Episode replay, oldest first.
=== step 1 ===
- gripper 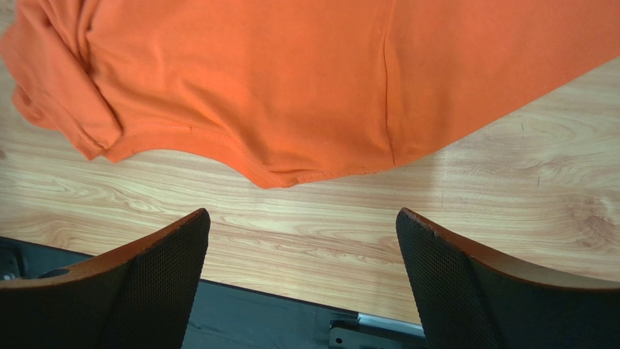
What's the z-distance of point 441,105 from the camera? Approximately 227 mm.
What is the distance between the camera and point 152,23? Approximately 276 mm.
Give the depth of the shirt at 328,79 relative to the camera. Approximately 245 mm.
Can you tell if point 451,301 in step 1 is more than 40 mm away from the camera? Yes.
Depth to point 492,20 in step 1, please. Approximately 205 mm.
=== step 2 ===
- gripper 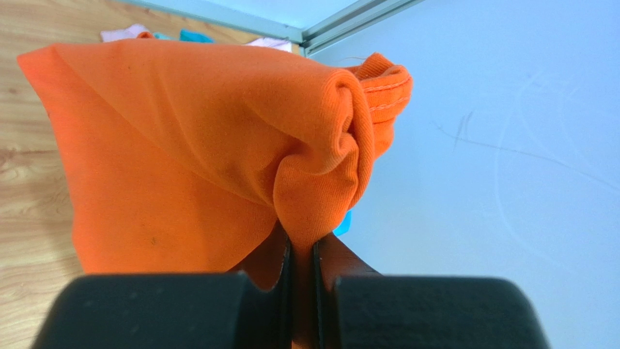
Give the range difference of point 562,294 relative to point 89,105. Approximately 181 mm.
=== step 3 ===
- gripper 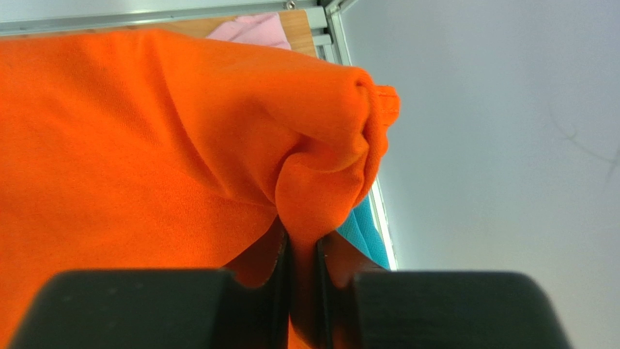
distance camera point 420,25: Approximately 286 mm.
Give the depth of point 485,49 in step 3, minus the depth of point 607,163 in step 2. -80 mm.
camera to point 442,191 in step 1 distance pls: Approximately 242 mm.
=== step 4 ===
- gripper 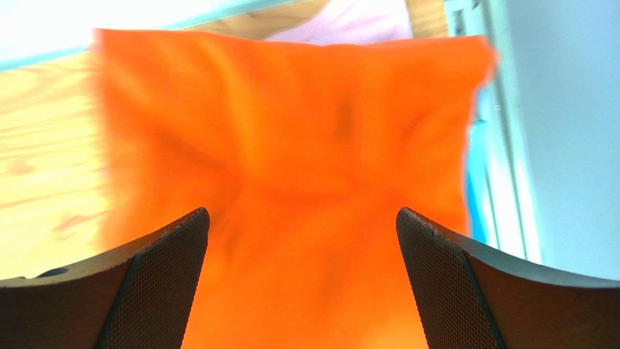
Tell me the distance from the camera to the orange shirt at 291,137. Approximately 259 mm.
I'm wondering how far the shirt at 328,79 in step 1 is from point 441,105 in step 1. Approximately 87 mm.
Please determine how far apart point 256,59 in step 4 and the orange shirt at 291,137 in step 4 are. Approximately 72 mm.
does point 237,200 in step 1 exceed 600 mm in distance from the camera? No.
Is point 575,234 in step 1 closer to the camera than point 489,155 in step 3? Yes.
